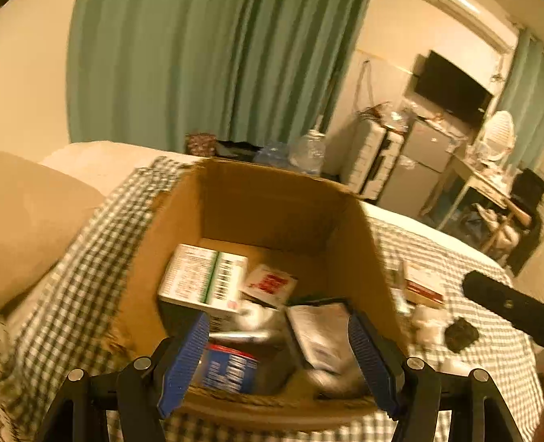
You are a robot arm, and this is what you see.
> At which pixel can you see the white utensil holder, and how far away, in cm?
I don't see any white utensil holder in this image.
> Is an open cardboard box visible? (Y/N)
Y
